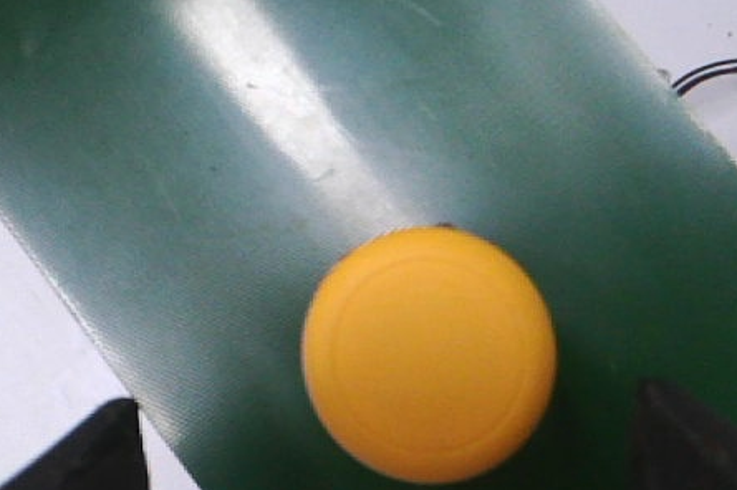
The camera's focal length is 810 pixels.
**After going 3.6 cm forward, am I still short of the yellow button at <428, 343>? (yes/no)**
no

